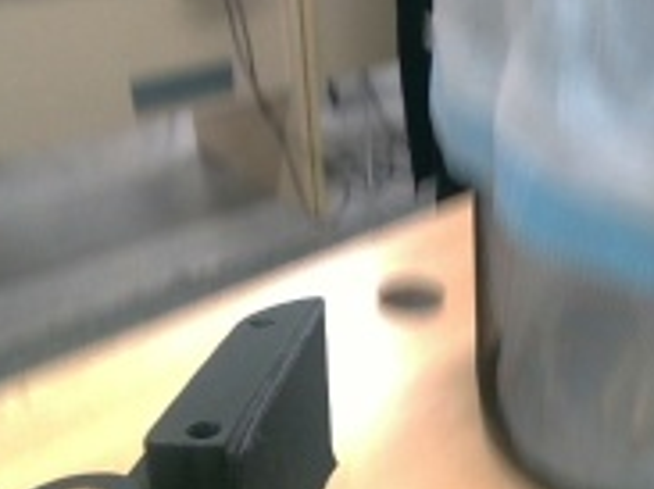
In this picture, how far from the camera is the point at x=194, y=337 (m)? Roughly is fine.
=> roughly 0.52 metres
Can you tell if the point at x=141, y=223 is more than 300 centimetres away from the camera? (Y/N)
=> N
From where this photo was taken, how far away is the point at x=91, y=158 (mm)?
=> roughly 2308 millimetres
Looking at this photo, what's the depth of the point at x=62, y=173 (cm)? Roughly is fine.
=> roughly 223 centimetres
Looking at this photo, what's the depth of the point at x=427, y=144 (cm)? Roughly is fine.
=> roughly 164 centimetres
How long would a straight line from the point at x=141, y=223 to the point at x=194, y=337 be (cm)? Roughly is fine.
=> roughly 149 centimetres
